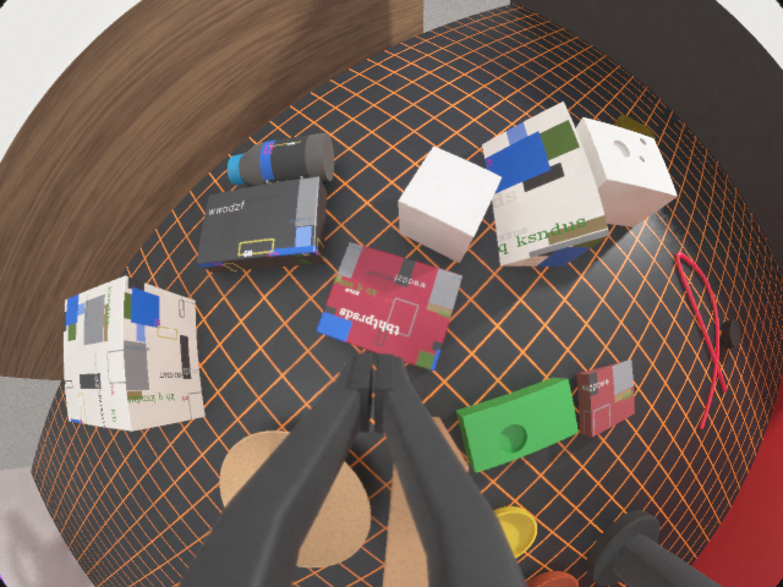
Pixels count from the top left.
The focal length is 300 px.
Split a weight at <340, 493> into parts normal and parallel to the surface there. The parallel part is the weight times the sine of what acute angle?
38°.
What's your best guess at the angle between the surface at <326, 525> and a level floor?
38°.
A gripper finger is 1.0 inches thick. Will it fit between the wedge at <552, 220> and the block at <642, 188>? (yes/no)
No.
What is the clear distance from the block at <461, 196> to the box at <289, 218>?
2.5 inches.
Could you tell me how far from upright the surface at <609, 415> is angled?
74°.
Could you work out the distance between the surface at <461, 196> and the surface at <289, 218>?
5.2 inches.
